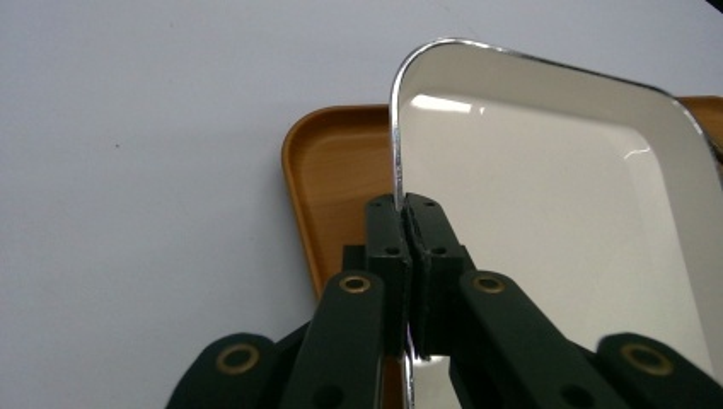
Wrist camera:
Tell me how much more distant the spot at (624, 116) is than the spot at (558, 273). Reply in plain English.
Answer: My estimate is 35 millimeters.
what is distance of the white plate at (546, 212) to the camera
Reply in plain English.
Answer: Close to 176 millimeters.
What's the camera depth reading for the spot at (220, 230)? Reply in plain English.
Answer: It's about 141 millimeters away.
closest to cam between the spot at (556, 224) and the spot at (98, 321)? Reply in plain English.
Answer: I'd say the spot at (98, 321).
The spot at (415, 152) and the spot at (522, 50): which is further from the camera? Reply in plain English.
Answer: The spot at (522, 50) is deeper.
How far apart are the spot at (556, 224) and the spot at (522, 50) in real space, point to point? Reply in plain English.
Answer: 172 millimeters or so.
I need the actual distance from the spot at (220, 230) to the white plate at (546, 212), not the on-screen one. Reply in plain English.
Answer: My estimate is 147 millimeters.
